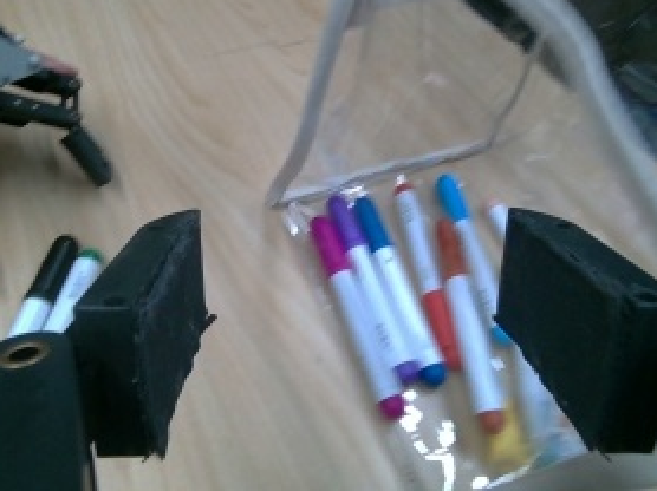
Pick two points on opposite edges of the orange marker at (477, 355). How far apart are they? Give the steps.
Real size ≈ 13.6 cm
Edge pixels: (446, 219), (495, 434)
Apparent size = √((495 − 446)² + (434 − 219)²) = 221 px
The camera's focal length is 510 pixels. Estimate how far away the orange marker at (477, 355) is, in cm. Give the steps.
Distance = focal length × real size ÷ apparent size = 510 × 13.6 ÷ 221 = 31.4 cm
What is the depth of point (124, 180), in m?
0.362
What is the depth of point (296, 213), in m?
0.360
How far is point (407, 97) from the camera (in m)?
0.464
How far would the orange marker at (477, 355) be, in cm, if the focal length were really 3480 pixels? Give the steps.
Distance = focal length × real size ÷ apparent size = 3480 × 13.6 ÷ 221 = 214.2 cm
